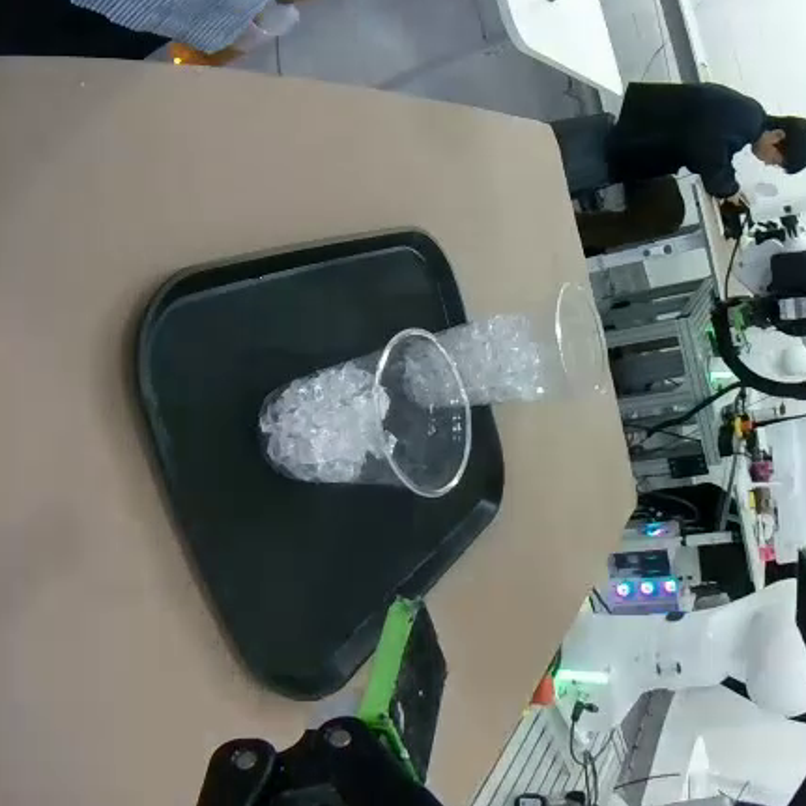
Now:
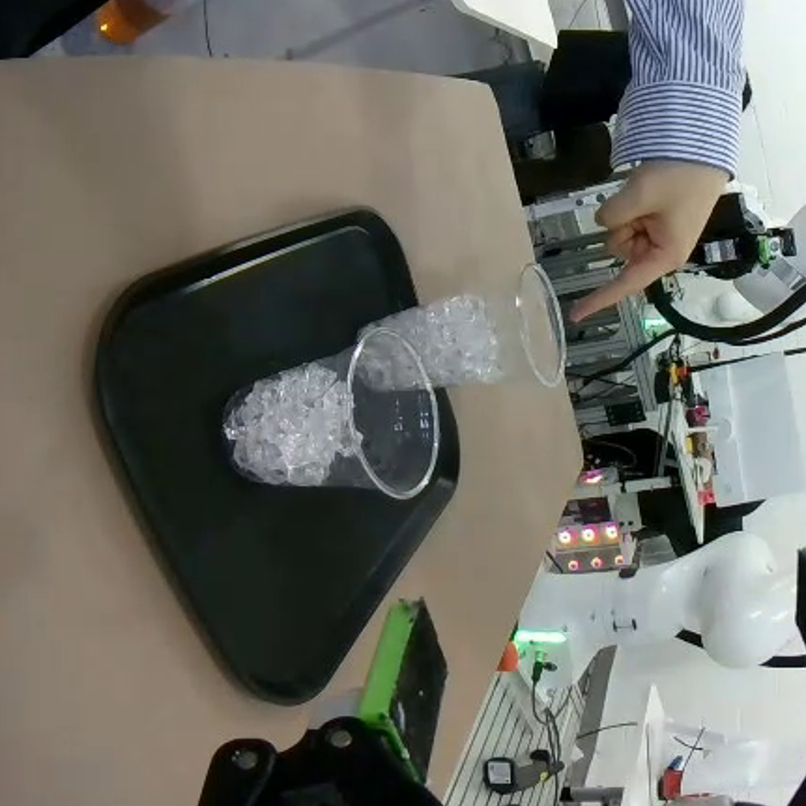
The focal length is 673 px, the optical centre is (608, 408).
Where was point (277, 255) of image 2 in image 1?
[325, 265]
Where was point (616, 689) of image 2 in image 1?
[666, 744]
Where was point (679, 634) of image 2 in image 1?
[724, 682]
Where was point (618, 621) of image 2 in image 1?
[662, 664]
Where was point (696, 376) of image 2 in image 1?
[762, 432]
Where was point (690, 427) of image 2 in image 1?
[754, 482]
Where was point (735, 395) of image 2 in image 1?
[800, 451]
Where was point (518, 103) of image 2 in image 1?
[588, 155]
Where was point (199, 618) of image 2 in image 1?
[216, 603]
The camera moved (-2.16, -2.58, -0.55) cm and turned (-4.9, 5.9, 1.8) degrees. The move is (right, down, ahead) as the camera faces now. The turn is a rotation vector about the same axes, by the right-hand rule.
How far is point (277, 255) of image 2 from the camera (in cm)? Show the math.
In image 1: (325, 265)
Lens distortion: too large to triangulate
Estimated depth ~ 41.5 cm
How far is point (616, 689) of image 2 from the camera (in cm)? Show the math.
In image 1: (666, 744)
Lens distortion: too large to triangulate
Estimated depth ~ 330.4 cm
